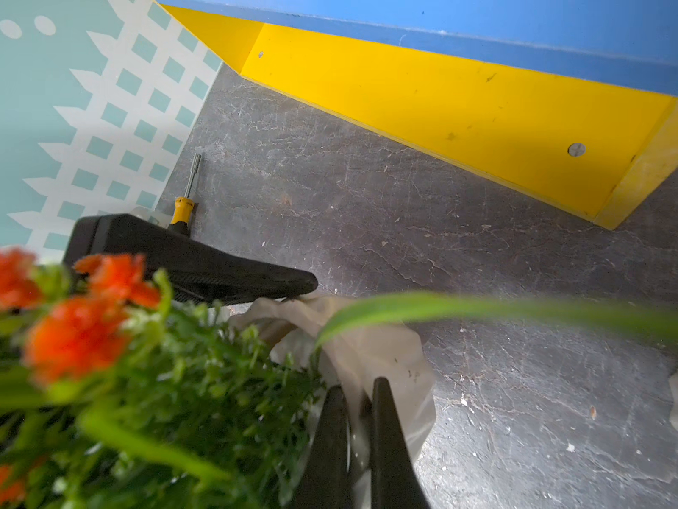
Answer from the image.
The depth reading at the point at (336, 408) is 8.1cm.
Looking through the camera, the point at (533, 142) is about 20.8cm away.
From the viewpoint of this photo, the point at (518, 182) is 21.0cm away.
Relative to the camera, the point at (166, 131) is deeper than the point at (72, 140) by 8.2cm.
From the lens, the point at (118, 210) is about 57.8cm away.
